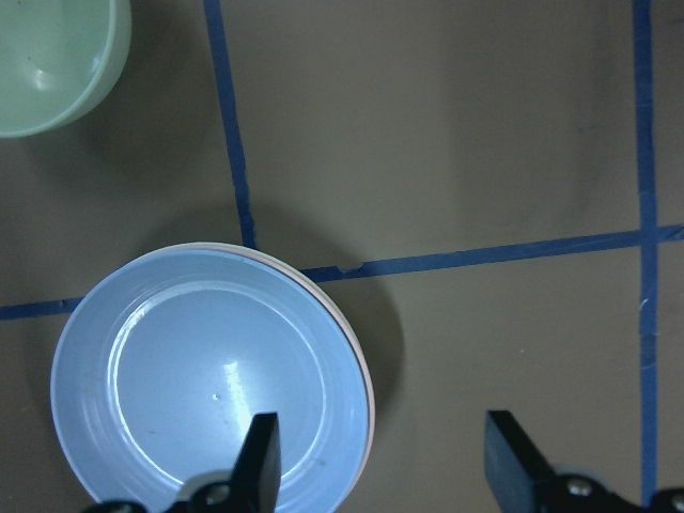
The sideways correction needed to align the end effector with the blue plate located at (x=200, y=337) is 108 mm to the left.
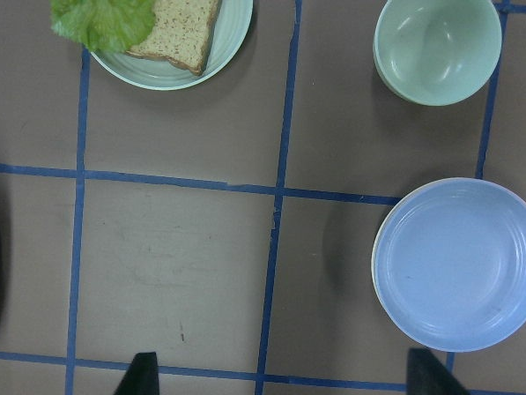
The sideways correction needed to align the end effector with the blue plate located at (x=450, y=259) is 235 mm to the right.
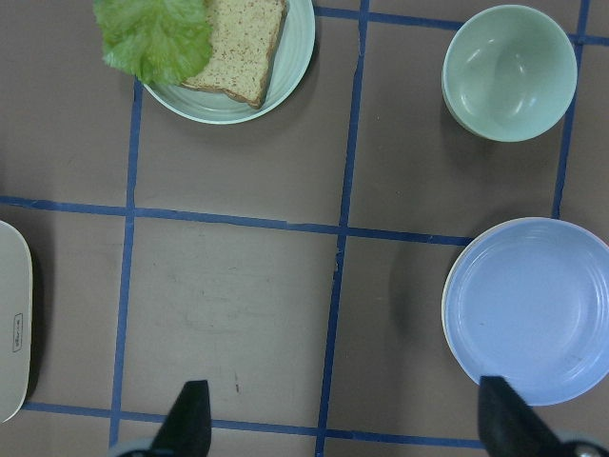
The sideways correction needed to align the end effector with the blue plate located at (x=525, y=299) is 236 mm to the right.
